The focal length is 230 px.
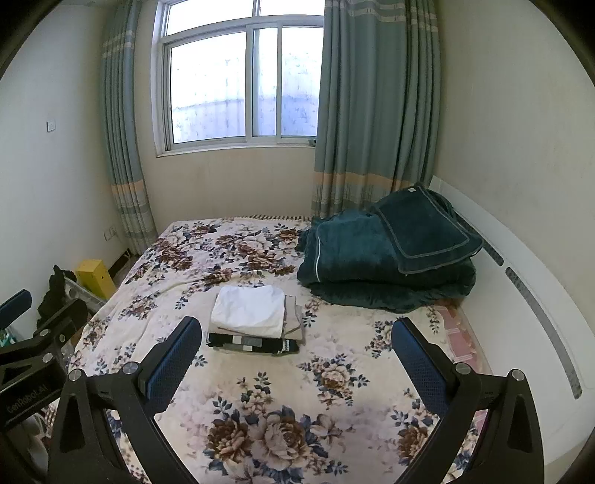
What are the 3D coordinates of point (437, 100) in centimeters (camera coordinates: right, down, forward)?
(101.7, -107.8, 111.4)

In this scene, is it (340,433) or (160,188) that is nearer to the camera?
(340,433)

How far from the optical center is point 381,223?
3.491ft

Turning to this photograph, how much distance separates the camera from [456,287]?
0.797 meters

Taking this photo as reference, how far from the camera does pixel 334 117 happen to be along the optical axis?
130.5 centimetres

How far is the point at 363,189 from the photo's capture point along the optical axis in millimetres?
1601

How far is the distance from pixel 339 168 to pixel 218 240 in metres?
0.947

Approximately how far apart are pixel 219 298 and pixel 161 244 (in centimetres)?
92.0

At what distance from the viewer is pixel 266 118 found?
1.583 metres

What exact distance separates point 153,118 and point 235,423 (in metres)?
2.132

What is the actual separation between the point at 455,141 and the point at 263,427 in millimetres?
1779

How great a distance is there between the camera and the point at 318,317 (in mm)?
928

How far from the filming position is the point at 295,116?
153.6 cm

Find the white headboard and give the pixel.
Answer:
(521, 298)

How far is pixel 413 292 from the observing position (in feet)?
2.861

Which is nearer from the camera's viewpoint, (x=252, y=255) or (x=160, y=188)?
(x=252, y=255)

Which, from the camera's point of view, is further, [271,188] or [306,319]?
[271,188]

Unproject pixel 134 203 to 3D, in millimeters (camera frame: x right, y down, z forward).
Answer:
(-1473, -450, 1710)
